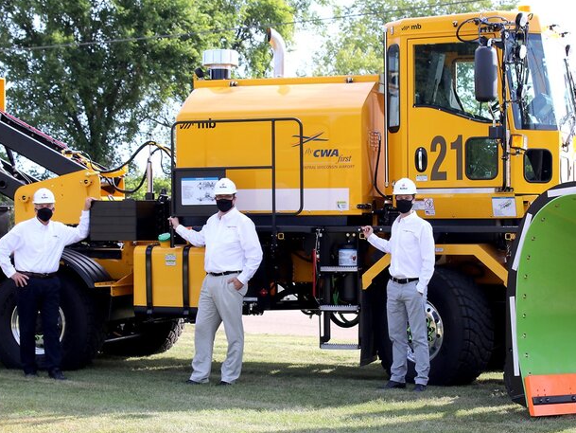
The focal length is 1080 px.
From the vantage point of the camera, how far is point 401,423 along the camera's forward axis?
8.18 metres

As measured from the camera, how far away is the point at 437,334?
10090 millimetres

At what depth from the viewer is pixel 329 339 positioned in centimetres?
1079

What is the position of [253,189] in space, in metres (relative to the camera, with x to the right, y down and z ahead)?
(-0.35, -0.27, 10.76)

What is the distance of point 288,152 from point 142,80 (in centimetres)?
2598

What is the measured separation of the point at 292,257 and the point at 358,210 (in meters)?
1.02

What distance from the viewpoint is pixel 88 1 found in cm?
3511

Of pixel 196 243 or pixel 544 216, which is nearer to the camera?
pixel 544 216

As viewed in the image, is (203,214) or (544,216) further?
(203,214)

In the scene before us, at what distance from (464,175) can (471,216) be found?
389 mm

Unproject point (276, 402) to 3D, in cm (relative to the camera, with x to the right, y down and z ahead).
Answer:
(-10, 162, 937)

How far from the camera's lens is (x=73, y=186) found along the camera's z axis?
11.9m

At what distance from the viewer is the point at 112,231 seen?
1125 centimetres

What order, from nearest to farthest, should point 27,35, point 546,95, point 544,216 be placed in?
1. point 544,216
2. point 546,95
3. point 27,35

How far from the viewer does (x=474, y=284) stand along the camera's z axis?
10084mm

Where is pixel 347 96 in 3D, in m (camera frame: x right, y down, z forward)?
(0.59, -1.18, 10.64)

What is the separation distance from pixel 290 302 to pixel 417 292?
178 cm

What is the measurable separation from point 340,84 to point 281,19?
31.0 m

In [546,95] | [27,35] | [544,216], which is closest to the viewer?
[544,216]

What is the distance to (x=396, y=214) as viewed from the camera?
1060cm

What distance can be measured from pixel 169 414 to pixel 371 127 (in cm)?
360

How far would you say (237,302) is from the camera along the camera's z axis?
10306 millimetres

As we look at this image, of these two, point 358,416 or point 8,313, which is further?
point 8,313
